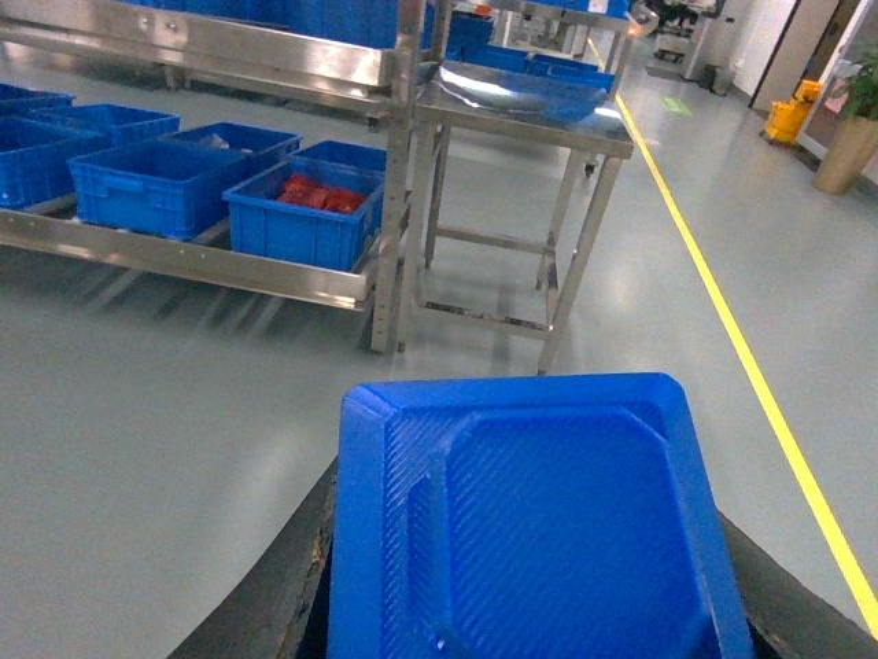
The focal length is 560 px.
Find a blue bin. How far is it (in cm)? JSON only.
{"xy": [523, 518], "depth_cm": 6.5}
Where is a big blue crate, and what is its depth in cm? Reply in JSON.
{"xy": [159, 188], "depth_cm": 144.7}
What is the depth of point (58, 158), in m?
1.58
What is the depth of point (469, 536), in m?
0.06
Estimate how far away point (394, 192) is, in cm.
144.3
